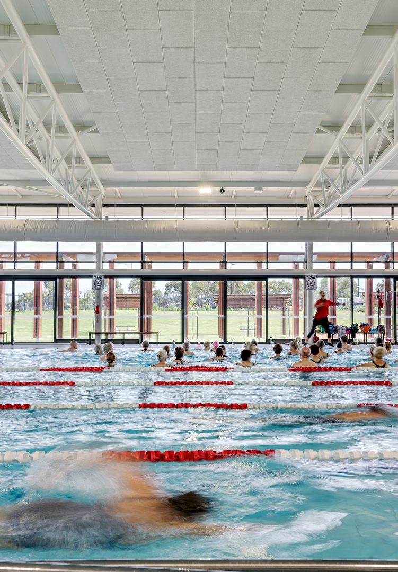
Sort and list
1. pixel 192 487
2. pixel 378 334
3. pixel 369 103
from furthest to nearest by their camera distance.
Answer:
pixel 378 334, pixel 369 103, pixel 192 487

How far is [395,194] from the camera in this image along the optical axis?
16578mm

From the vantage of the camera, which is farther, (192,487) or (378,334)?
(378,334)

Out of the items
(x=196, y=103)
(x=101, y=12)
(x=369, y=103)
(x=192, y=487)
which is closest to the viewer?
(x=192, y=487)

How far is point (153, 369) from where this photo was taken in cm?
1008

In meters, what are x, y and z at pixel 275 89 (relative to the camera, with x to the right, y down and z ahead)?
(1.21, -3.11, 7.21)

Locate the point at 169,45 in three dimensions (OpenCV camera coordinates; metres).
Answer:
(-0.39, -3.17, 6.00)

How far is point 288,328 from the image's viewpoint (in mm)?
17016

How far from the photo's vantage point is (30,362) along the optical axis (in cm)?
1244

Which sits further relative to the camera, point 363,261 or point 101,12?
point 363,261

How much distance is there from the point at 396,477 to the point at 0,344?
1490cm

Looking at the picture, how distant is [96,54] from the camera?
6238 millimetres

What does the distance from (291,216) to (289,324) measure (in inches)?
160

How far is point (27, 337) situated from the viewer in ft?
55.0

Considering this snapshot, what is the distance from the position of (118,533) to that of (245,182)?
1188 cm

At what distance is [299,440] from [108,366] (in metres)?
5.99

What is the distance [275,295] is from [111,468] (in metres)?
12.9

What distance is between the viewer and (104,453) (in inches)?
193

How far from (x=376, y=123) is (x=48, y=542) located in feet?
28.0

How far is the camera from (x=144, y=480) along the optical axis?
14.0ft

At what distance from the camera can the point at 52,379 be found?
955 centimetres

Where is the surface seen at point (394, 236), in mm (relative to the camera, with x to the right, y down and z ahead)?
(5692, -1446, 13312)
